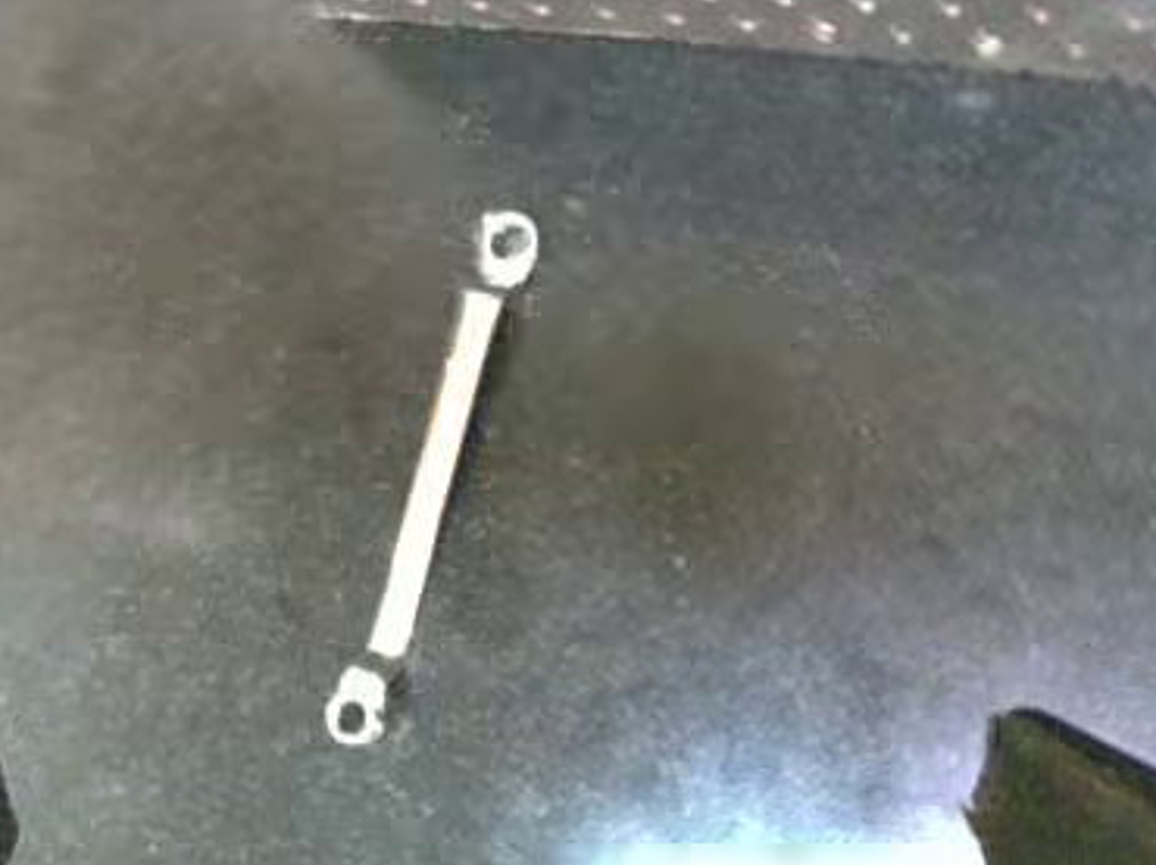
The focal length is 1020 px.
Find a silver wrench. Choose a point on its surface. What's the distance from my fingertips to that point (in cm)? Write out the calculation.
Where the fingertips would meet: pixel (470, 783), depth ≈ 9.6 cm
Silver wrench: pixel (432, 482), depth ≈ 36.9 cm
Forward = object depth - fingertip depth = 36.9 - 9.6 = 27.3 cm
Right of the fingertips ≈ -1.3 cm
Down from the fingertips ≈ -0.9 cm
Total distance = sqrt(forward^2 + right^2 + down^2) = sqrt(27.3^2 + (-1.3)^2 + (-0.9)^2) = 27.3 cm
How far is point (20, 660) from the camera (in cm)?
40.5
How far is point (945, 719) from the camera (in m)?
0.30
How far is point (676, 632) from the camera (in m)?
0.33
